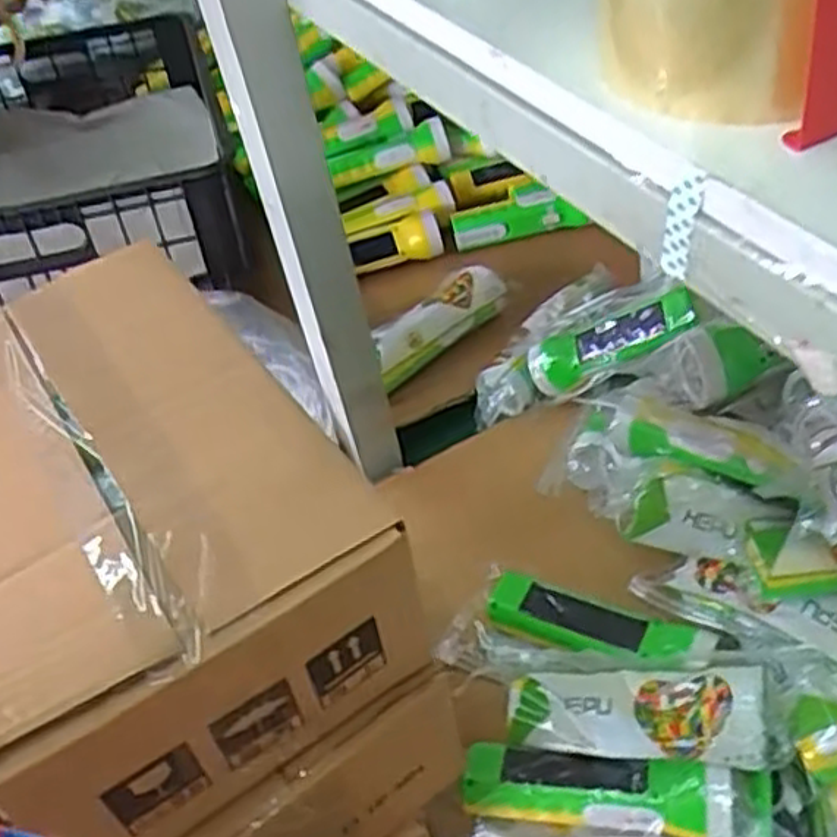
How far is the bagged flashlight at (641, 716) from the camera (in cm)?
59.2
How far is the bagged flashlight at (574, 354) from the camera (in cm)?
82.1
